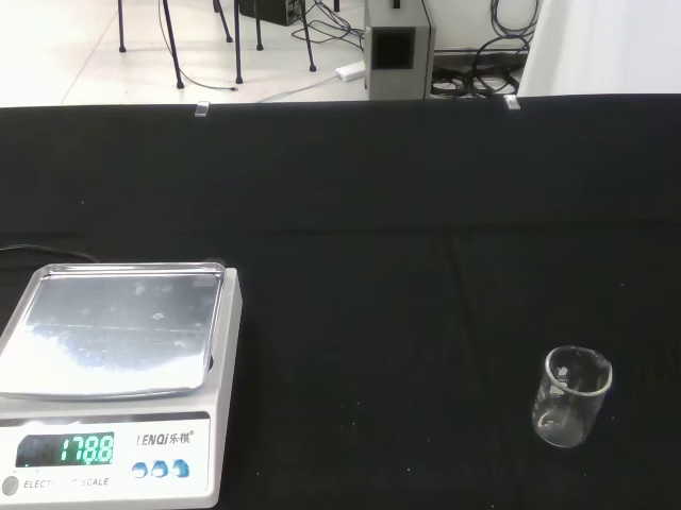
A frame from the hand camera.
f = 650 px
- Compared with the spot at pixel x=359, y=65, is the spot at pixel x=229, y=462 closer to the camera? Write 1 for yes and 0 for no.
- 1
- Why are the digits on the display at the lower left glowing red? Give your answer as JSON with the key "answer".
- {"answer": "The digits are not red; they are glowing green."}
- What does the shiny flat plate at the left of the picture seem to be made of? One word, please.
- Metal
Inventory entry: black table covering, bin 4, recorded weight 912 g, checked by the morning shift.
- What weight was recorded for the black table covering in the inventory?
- The recorded weight is 912 g.
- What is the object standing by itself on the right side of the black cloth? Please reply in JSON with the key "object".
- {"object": "beaker"}
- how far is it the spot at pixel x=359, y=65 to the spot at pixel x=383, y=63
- 0.37 meters
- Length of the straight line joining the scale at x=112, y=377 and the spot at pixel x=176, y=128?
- 0.54 meters
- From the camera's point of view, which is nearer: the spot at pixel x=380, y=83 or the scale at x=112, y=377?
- the scale at x=112, y=377
